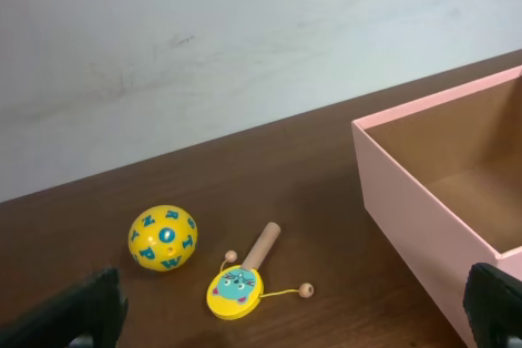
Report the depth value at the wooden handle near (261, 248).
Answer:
0.343 metres
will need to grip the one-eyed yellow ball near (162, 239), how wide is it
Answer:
0.061 metres
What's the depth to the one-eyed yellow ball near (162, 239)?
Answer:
0.327 metres
